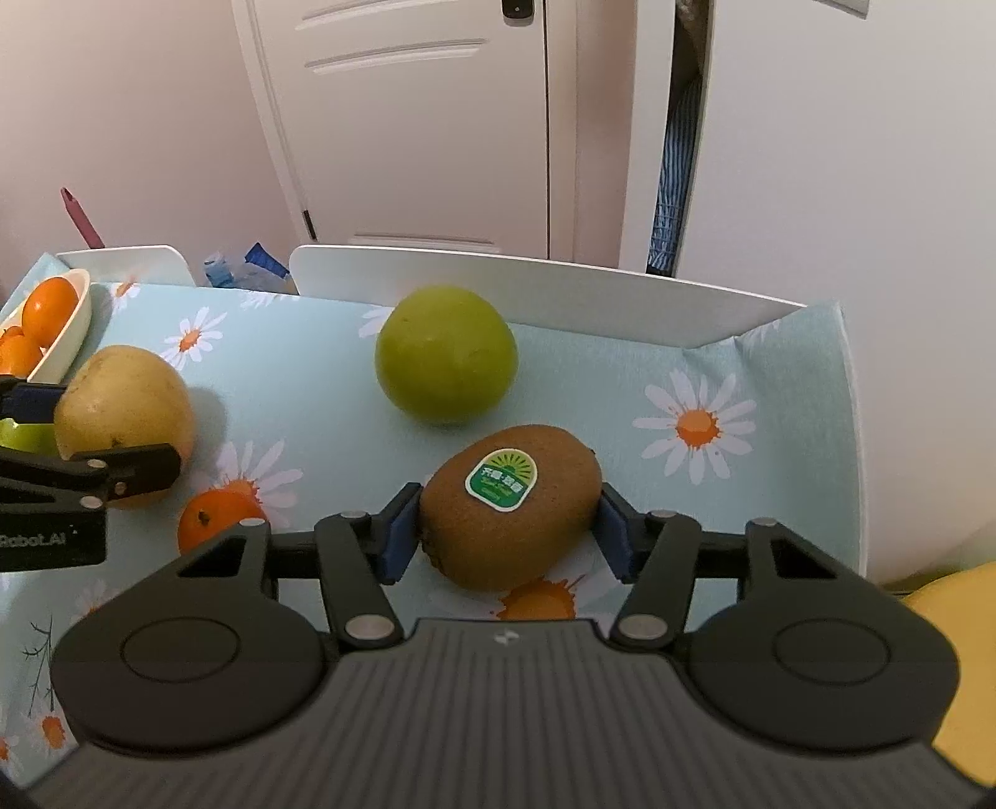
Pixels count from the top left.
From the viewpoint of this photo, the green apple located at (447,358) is 16.4 centimeters away.
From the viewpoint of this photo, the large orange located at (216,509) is 13.9 centimeters away.
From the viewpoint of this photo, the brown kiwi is 11.5 centimeters away.
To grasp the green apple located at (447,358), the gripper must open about 5.3 centimeters.
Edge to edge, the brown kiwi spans 5.4 centimeters.
